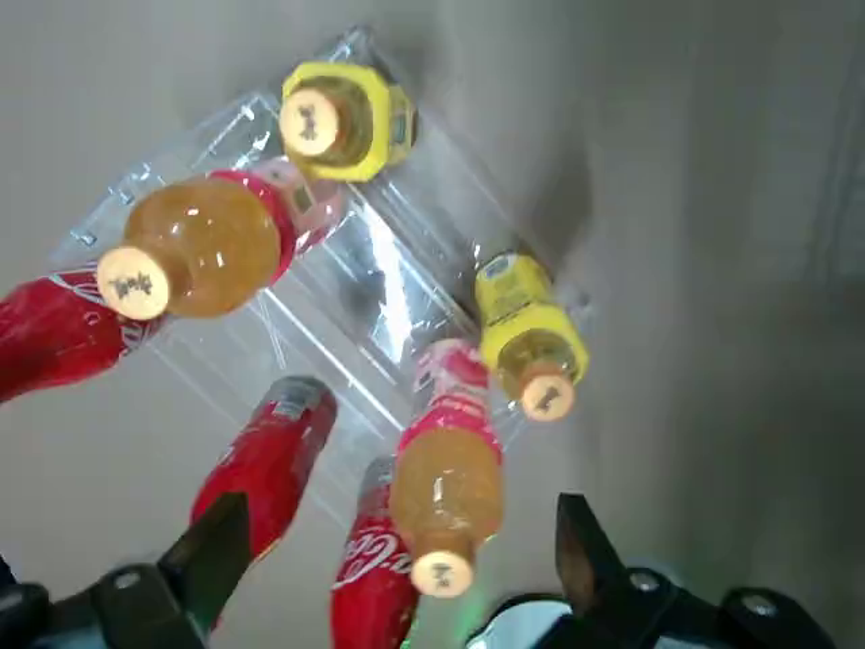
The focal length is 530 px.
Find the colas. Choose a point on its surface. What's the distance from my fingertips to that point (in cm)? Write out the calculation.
Where the fingertips would meet: pixel (407, 502), depth ≈ 15.6 cm
Colas: pixel (272, 461), depth ≈ 28.9 cm
Ahead = object depth − fingertip depth = 28.9 − 15.6 = 13.3 cm
Right of the fingertips ≈ -8.2 cm
Down from the fingertips ≈ 2.1 cm
Straight-line distance = √(ahead² + right² + down²) = √(13.3² + (-8.2)² + 2.1²) = 15.8 cm
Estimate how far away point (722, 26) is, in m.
0.41
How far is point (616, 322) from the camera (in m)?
0.50
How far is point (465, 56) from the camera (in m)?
0.42
